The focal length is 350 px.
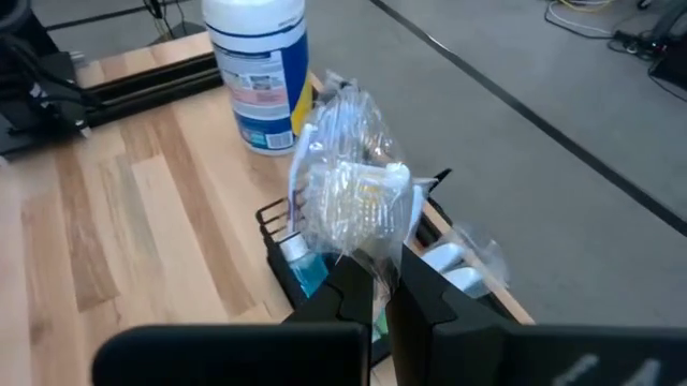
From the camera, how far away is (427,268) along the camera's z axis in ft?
0.27

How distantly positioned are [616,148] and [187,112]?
1999 millimetres

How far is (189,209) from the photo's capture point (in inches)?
17.21

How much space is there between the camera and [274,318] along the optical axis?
36.0 centimetres

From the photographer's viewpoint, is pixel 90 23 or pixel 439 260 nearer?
pixel 439 260

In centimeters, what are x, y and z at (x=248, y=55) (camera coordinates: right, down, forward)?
(-9.9, -14.5, 36.2)

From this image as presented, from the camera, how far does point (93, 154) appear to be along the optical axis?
48.7 centimetres

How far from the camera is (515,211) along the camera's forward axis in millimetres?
1483

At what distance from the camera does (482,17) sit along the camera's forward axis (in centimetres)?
247.4

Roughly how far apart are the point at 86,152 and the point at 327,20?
2245 millimetres

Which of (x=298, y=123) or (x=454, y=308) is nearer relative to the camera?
(x=454, y=308)

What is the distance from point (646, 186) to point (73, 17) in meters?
3.37

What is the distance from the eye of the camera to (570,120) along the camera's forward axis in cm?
183.6

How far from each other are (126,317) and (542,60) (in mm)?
2525

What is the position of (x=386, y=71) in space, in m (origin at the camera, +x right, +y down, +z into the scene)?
(0.257, -0.729, 2.064)

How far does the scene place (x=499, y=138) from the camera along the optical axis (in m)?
1.74

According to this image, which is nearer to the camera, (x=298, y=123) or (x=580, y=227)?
(x=298, y=123)

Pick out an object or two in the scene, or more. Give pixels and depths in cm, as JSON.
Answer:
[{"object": "plastic-wrapped toothbrush", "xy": [349, 204], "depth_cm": 9.2}]
